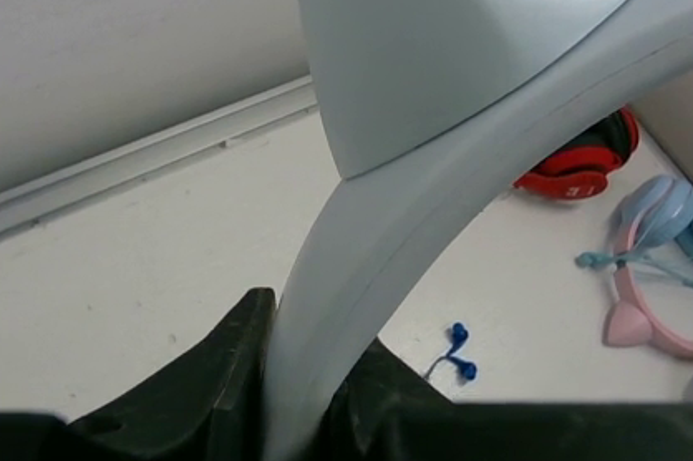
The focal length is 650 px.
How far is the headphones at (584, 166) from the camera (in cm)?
73.7
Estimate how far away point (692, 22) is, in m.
0.07
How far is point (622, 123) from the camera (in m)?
0.71
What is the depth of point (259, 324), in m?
0.12
